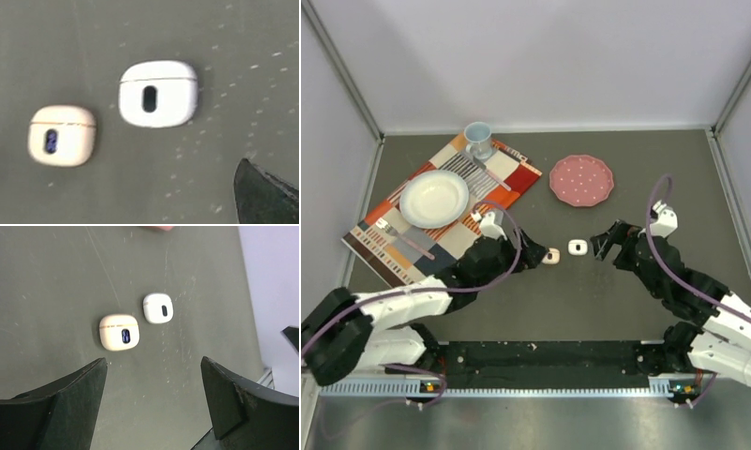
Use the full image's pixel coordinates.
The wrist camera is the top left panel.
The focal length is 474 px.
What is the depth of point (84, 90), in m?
0.370
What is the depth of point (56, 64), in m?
0.390
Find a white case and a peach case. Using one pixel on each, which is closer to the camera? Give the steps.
White case: pixel (158, 94), depth ≈ 31.2 cm
Peach case: pixel (62, 135), depth ≈ 34.4 cm
Depths: 31.2 < 34.4
Closer to the camera: white case
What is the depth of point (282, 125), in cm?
29.2
